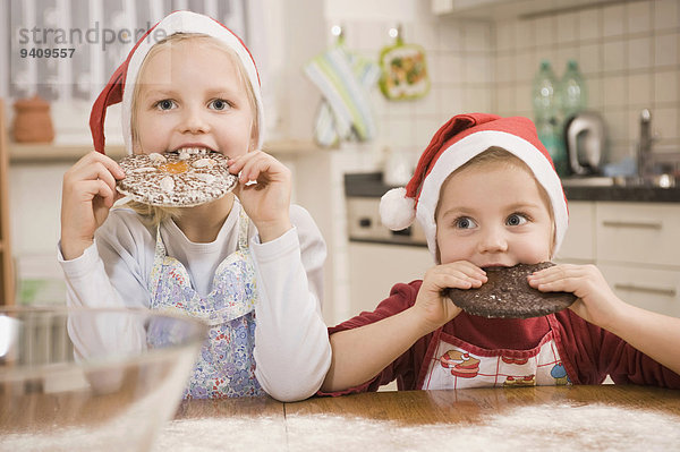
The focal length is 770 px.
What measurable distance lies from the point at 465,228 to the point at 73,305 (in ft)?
1.68

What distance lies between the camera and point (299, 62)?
11.4 ft

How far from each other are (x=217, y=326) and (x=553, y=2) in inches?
97.7

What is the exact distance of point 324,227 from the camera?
10.6 feet

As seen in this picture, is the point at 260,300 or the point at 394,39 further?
the point at 394,39

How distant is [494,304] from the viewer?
885 mm

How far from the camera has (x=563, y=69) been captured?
3.28 metres

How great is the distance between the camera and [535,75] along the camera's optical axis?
11.1 feet

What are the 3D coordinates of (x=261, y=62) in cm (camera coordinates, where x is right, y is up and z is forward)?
(-34, 71, 338)

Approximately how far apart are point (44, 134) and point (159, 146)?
2.13 meters

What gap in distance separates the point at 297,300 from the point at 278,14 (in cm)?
280

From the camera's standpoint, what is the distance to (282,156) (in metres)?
3.51

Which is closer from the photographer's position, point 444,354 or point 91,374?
point 91,374

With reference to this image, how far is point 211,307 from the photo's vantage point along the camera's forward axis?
1062 mm

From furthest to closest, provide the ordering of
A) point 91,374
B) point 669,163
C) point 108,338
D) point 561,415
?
1. point 669,163
2. point 561,415
3. point 108,338
4. point 91,374

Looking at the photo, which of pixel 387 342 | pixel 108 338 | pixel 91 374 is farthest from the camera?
pixel 387 342

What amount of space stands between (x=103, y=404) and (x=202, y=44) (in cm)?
71

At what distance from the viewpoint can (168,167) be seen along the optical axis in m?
1.00

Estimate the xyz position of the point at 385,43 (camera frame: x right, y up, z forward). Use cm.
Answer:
(19, 77, 326)

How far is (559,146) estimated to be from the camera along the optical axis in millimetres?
3092

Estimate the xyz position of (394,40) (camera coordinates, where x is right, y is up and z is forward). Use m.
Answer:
(0.23, 0.79, 3.28)

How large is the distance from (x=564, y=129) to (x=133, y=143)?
224 cm

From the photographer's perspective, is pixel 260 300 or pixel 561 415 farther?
pixel 260 300
